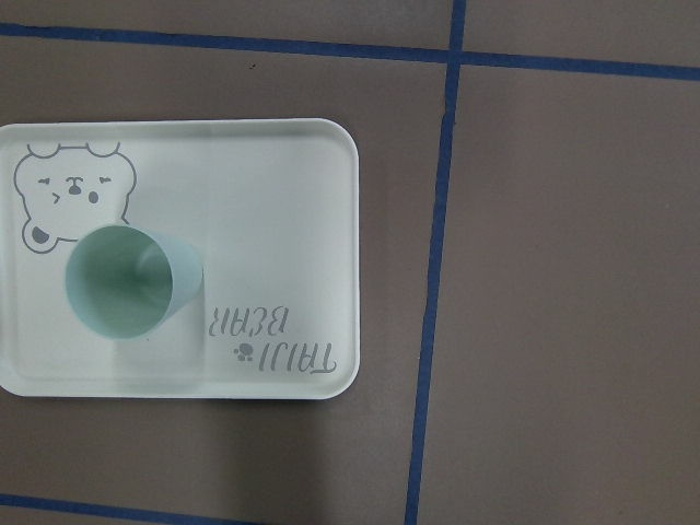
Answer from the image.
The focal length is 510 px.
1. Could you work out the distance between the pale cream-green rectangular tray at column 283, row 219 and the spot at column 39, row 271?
approx. 20.8 cm
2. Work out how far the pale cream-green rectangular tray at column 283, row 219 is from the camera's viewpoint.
approx. 40.6 cm
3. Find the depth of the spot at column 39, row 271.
approx. 41.8 cm
